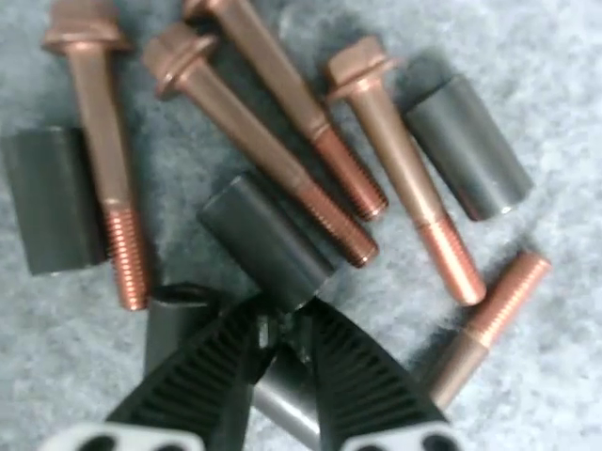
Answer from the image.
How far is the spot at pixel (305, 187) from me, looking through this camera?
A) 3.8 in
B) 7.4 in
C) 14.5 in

A

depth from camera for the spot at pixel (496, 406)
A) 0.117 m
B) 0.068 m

A

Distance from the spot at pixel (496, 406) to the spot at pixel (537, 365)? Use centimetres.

1.6 cm.

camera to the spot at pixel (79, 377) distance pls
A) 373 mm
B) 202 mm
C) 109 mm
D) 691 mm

C

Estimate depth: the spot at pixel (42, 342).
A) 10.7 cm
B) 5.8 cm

A

